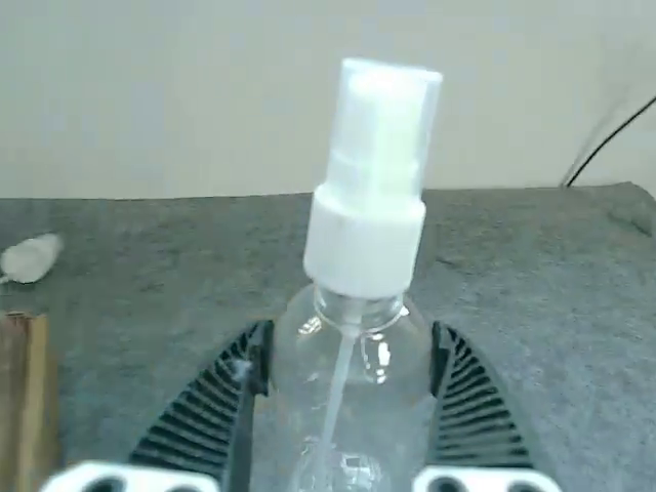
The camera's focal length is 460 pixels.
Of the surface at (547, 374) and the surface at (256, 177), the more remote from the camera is the surface at (256, 177).
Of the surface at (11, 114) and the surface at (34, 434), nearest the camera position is the surface at (34, 434).
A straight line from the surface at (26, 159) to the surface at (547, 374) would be 0.377 m long.
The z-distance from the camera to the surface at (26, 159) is 0.326 m.
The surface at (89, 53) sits 0.293 m from the camera.
